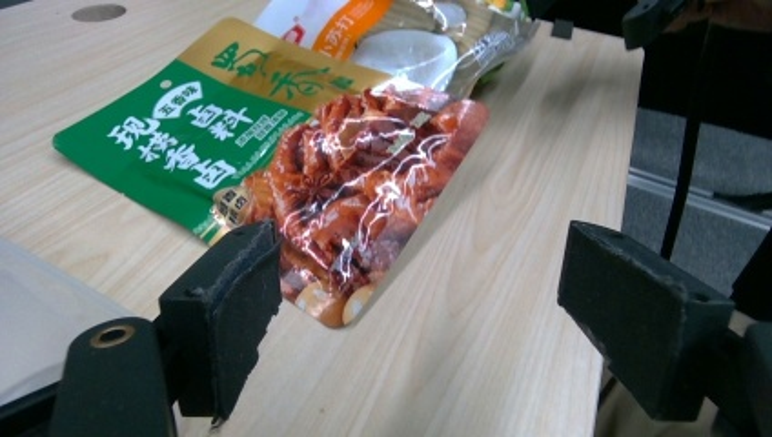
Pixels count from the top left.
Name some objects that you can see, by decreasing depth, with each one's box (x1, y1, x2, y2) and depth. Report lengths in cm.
- clear plastic snack bag: [255, 0, 537, 97]; 27.4 cm
- green food packet: [53, 18, 388, 244]; 25.0 cm

